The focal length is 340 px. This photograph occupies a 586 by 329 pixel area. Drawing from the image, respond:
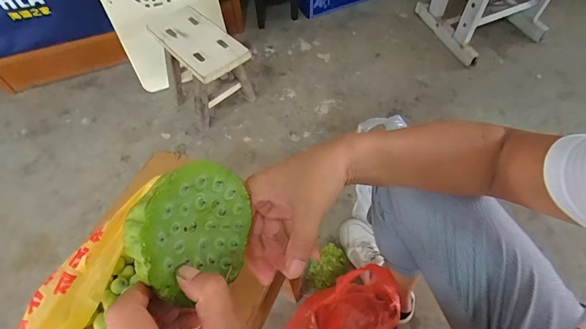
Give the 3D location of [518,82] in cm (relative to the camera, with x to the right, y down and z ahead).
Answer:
(69.2, -25.1, 105.3)

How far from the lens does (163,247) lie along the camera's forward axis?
8.48 inches

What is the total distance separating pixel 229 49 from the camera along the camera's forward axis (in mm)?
838

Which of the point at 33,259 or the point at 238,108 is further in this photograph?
the point at 238,108

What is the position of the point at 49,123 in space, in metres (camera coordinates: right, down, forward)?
(-0.735, -0.123, 1.036)

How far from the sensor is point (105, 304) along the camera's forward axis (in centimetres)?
34.7

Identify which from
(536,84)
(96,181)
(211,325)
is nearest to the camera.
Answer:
(211,325)

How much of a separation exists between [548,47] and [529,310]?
1.058m

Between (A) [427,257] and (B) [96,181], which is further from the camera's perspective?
(B) [96,181]

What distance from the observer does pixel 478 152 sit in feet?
1.146

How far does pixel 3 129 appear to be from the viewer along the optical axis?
102.0 cm

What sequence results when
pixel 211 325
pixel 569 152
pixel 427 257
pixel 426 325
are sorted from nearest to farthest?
pixel 211 325 < pixel 569 152 < pixel 427 257 < pixel 426 325

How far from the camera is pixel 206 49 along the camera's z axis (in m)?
0.838

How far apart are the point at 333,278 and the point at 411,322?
0.185m

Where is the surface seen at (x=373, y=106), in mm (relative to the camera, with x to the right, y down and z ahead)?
(245, -176, 1046)

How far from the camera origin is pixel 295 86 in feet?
3.619

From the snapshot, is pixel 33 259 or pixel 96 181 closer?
pixel 33 259

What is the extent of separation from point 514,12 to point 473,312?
3.435 feet

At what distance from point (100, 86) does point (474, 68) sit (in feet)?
3.959

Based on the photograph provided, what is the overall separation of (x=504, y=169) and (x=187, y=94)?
0.961m

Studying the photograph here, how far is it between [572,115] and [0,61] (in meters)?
1.692

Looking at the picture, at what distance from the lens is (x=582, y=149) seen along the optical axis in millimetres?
276

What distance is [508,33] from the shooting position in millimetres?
1121
